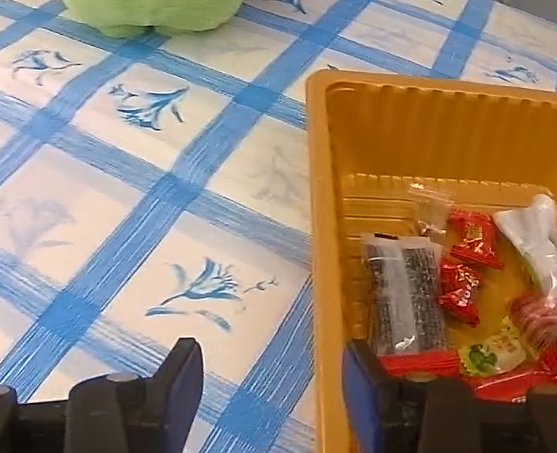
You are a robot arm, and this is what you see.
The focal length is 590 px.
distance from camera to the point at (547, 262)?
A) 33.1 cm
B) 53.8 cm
A) 33.1 cm

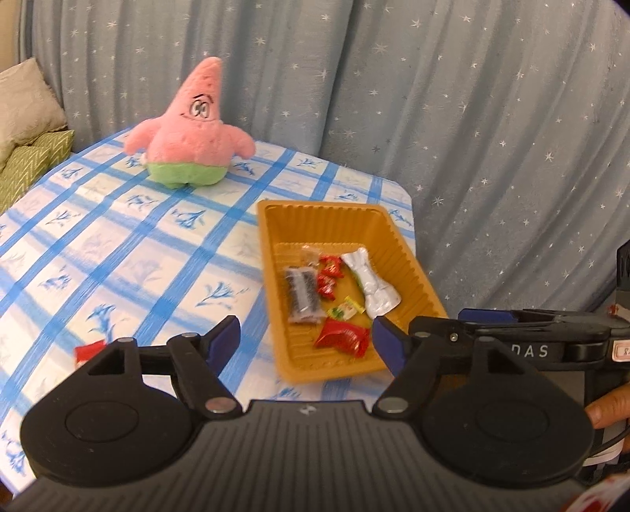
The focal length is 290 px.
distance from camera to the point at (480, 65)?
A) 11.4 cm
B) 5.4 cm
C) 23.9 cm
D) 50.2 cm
D) 50.2 cm

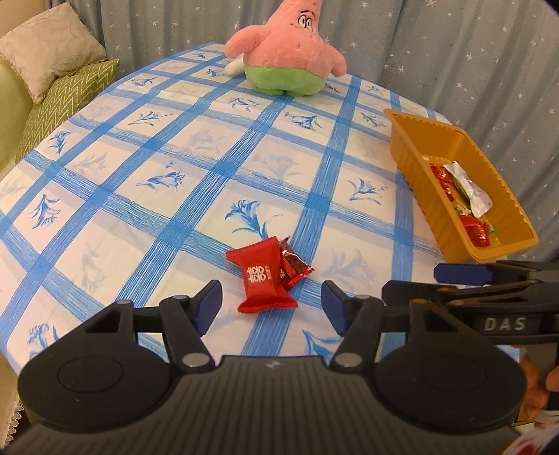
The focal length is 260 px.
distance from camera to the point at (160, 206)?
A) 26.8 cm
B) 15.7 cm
A) 26.8 cm

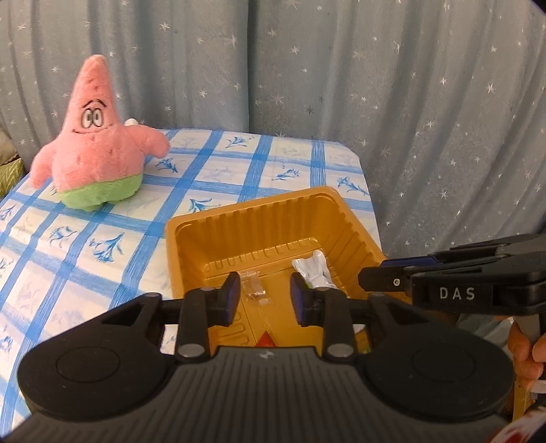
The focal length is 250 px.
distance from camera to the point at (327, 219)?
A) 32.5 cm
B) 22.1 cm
A) 32.5 cm

